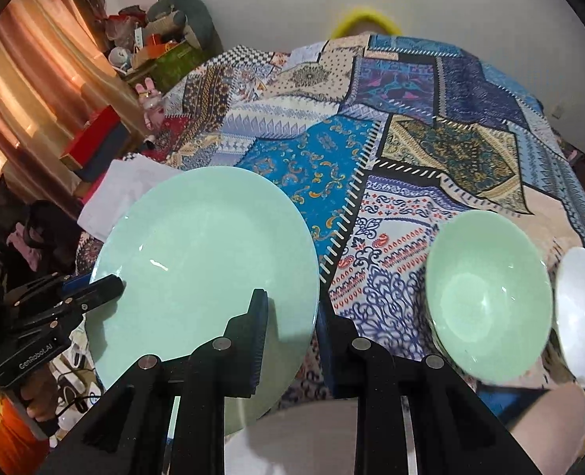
> distance from camera to pixel <319, 207>?
~27.0 cm
> How far does the green bowl seen at <487, 297> sit from pixel <103, 149>?
~112.4 cm
> How far does pixel <119, 414> lie from the point of view of this shot?
~4.3 cm
> Is the crumpled white sheet seen at <125, 191> set back farther from the camera than the patchwork cloth seen at <432, 96>?
yes
> What is the Euclidean distance between the patchwork cloth seen at <432, 96> and the large mint-green plate seen at <207, 254>?
~48.4 cm
> At what distance from the camera does the green bowl seen at <487, 297> appear?
~17.1 cm
